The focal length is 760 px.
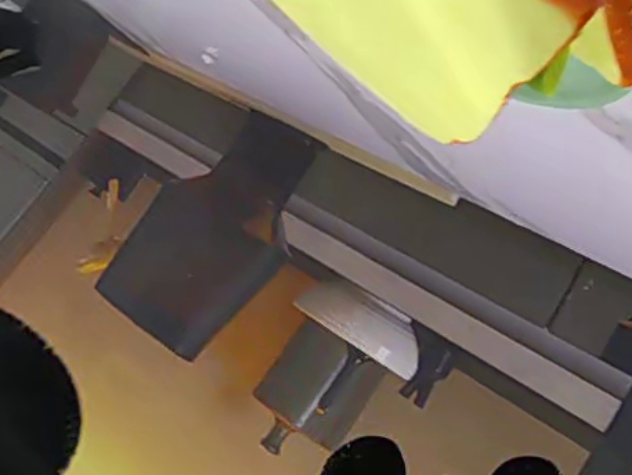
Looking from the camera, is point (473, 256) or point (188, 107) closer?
point (473, 256)

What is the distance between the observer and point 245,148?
81.8 centimetres

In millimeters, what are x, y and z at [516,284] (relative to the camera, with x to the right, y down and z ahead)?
(160, 37, 590)

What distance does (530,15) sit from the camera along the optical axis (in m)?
0.166

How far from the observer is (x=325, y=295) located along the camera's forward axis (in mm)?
692

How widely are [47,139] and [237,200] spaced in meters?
0.303

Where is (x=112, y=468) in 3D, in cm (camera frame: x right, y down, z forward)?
(-19.0, 22.1, 74.1)

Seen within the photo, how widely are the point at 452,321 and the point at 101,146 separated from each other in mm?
497

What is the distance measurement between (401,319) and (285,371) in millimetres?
120

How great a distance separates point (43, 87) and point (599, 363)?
775mm

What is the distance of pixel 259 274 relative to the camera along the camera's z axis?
0.742 metres

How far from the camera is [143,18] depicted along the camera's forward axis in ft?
2.860

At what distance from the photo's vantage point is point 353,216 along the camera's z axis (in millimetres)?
714

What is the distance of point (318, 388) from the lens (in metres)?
0.659

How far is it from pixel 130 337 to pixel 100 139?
0.257 meters

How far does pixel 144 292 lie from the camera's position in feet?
2.652

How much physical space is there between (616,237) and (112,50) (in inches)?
28.03

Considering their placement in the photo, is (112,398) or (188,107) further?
(188,107)

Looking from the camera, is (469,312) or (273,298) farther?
(273,298)

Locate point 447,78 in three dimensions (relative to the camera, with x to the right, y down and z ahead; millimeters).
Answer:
(38, -44, 218)

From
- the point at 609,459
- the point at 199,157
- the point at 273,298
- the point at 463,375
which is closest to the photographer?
the point at 609,459

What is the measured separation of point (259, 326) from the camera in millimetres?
718

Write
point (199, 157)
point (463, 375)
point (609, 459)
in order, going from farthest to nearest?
point (199, 157) → point (463, 375) → point (609, 459)
